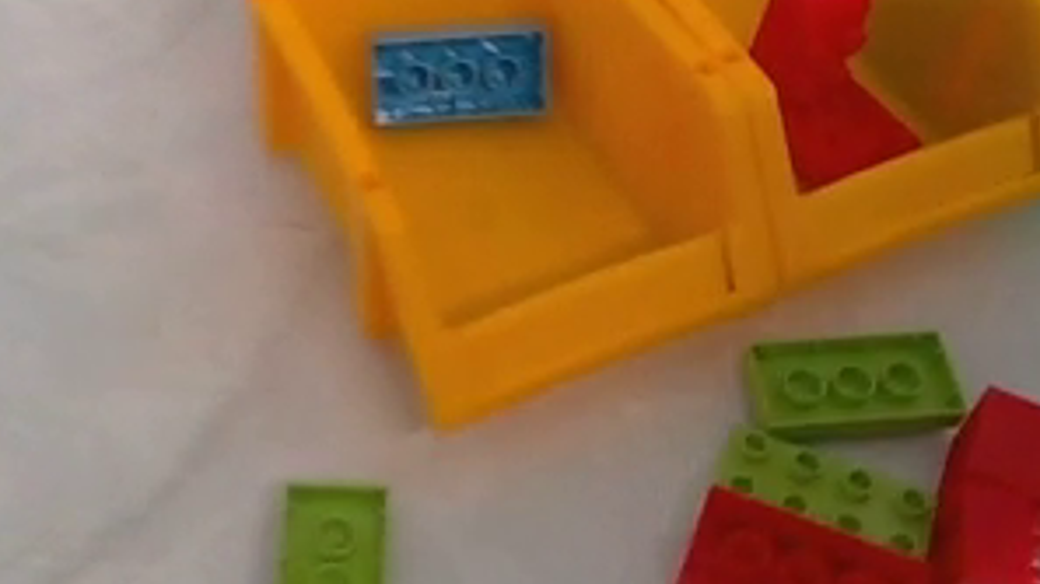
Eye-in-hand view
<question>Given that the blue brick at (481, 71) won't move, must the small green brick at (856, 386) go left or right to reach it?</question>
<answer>Left</answer>
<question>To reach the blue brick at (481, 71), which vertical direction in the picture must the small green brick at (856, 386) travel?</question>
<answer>Up</answer>
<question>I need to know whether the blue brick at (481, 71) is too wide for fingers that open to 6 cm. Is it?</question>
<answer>Nope</answer>
